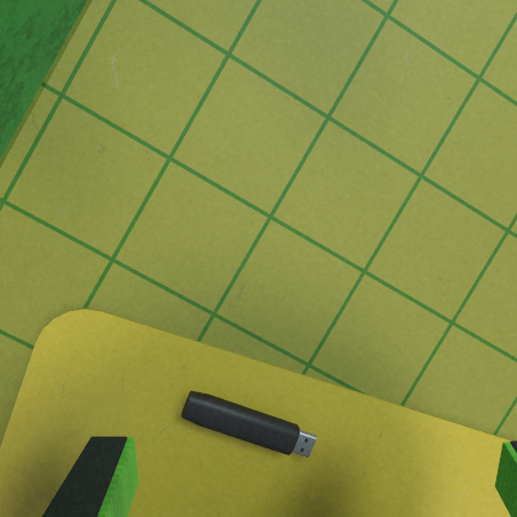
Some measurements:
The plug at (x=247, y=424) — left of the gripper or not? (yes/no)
yes
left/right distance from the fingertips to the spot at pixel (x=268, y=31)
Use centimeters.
1.1 centimeters to the left
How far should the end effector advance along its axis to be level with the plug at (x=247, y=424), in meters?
0.050 meters
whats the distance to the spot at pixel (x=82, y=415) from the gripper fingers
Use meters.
0.092 meters
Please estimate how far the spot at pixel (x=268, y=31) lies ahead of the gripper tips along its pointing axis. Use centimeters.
8.6 centimeters
